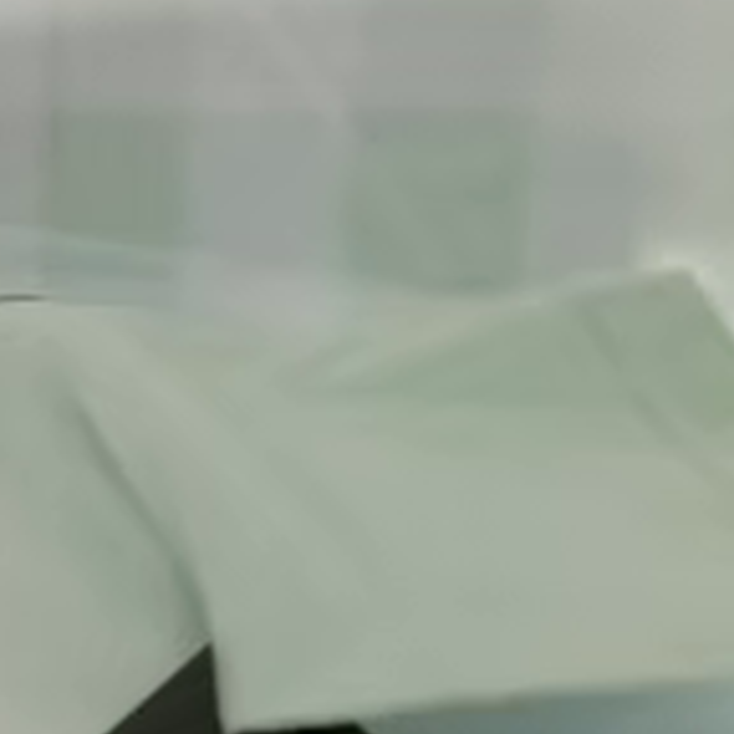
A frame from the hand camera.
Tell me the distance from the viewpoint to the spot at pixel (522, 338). As far as I can tell, the spot at pixel (522, 338) is 25.7 cm from the camera.
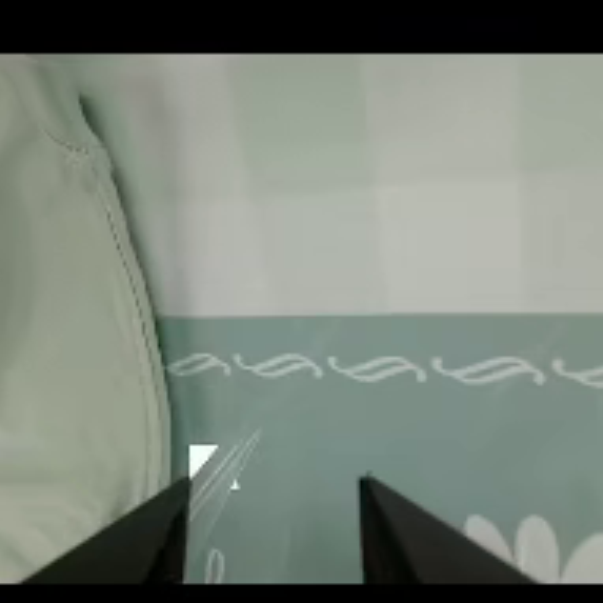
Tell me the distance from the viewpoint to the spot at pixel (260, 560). As far as I can tell, the spot at pixel (260, 560) is 30.0 cm from the camera.
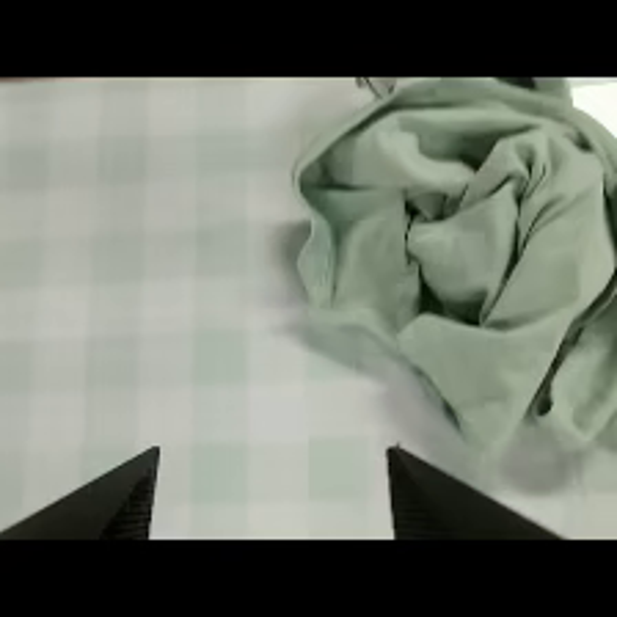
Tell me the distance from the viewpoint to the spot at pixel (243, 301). As far as I can tell, the spot at pixel (243, 301) is 45.3 cm from the camera.
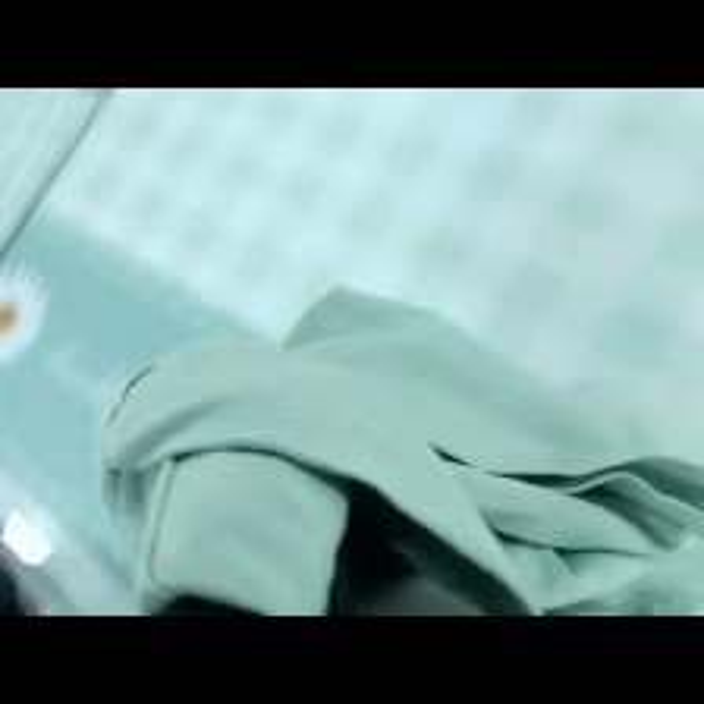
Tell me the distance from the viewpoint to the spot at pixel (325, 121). As far as I can tell, the spot at pixel (325, 121) is 67.2 cm from the camera.
